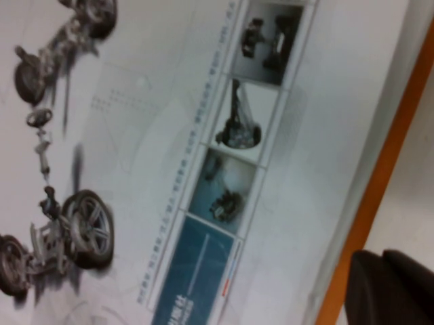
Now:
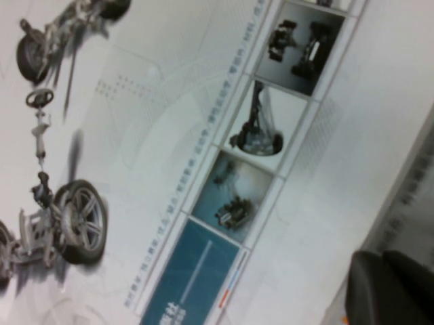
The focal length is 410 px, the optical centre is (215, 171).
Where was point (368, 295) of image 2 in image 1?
on the gripper
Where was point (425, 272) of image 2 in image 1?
on the gripper
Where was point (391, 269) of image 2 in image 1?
on the gripper
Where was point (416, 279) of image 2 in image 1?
on the gripper
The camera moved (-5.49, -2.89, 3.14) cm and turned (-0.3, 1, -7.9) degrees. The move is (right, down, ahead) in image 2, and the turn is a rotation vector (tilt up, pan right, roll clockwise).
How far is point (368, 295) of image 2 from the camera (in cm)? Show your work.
Match in image 1: it moves with the camera, so can't triangulate
Depth ≈ 9.5 cm
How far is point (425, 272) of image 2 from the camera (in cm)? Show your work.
Match in image 1: it moves with the camera, so can't triangulate
Depth ≈ 10.0 cm
